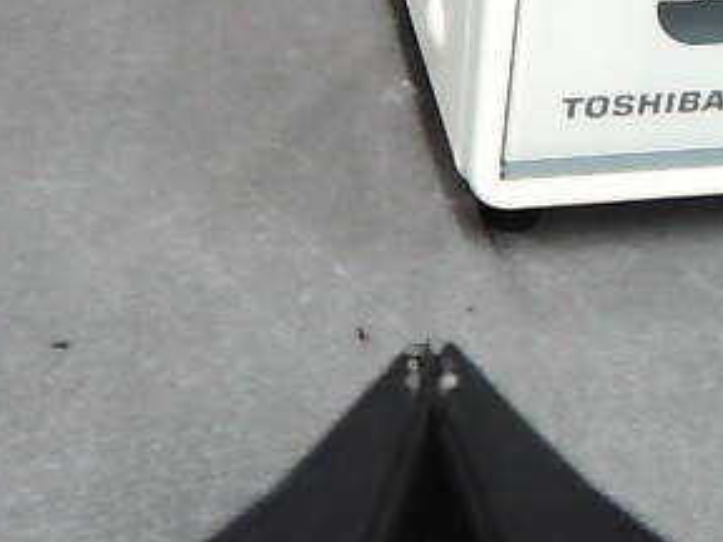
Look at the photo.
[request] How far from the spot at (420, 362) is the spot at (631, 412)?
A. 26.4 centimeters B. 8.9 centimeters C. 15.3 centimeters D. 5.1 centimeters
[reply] C
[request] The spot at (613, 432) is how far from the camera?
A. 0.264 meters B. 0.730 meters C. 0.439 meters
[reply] A
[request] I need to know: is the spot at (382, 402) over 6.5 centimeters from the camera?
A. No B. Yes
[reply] B
